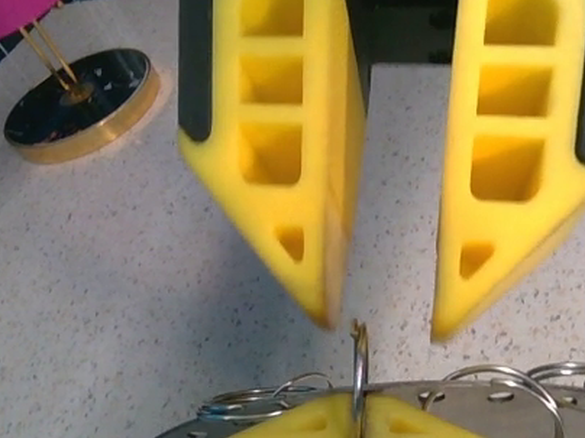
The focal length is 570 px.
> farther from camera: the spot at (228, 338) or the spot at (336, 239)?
The spot at (228, 338).
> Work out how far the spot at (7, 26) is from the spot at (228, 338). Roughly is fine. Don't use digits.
Twenty-five centimetres.
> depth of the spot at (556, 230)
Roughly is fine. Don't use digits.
Eight centimetres.
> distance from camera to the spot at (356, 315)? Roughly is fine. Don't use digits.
Thirty-two centimetres.
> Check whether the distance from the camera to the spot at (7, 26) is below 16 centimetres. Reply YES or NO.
NO.
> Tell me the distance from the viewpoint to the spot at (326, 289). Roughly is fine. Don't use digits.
Nine centimetres.
